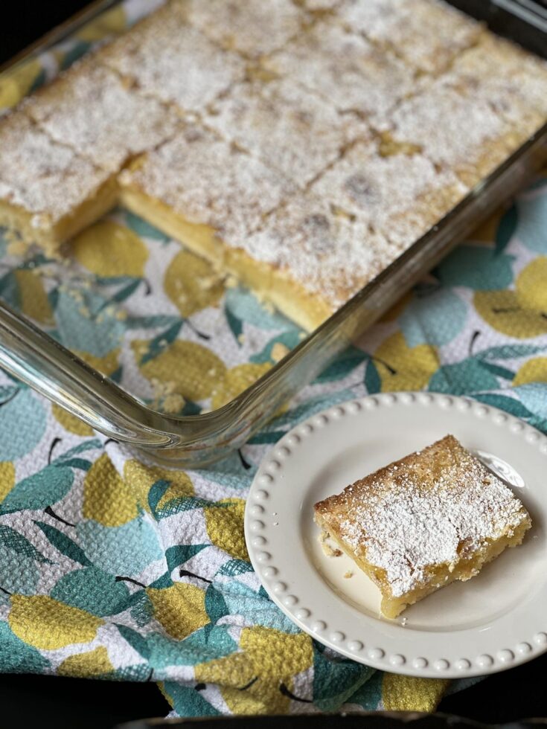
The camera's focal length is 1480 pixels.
Which is farther away in this picture, pixel (436, 161) or the cut square of lemon bar near (423, 521)?
Answer:
Pixel (436, 161)
What's the straight distance from the cut square of lemon bar near (423, 521) over to pixel (436, 161)? Report lengths in centimetres.
Answer:
26.2 cm
Estimate the camera's range to pixel (515, 351). Report lengths in centimetres.
Answer:
79.5 cm
Of pixel (462, 65) and pixel (4, 593), which sits deeper in the scene?
Answer:
Pixel (462, 65)
